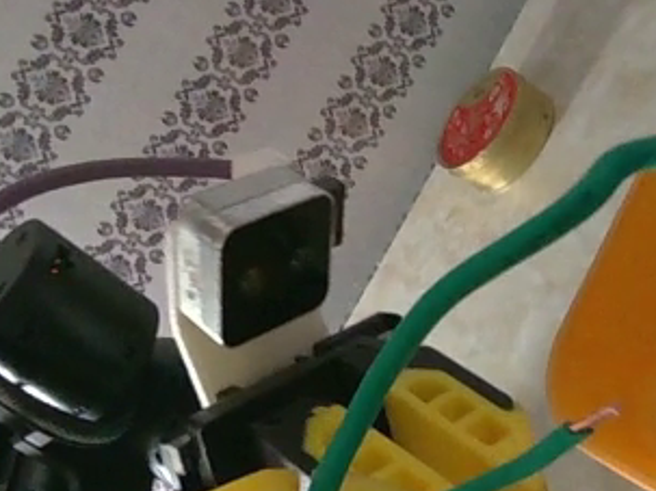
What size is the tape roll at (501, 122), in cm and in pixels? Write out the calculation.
Real size ~ 9.0 cm
Opposite edges: (471, 180), (523, 78)
Size in the image = sqrt((523 - 471)**2 + (180 - 78)**2) = 114 px
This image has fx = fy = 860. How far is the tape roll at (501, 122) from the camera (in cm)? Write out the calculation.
Depth = focal length * real size / size in the image = 860 * 9.0 / 114 = 67.9 cm
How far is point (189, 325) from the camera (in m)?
0.26
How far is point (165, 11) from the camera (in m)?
0.78
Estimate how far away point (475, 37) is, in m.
0.88
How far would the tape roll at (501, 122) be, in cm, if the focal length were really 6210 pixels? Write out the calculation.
Depth = focal length * real size / size in the image = 6210 * 9.0 / 114 = 490.3 cm
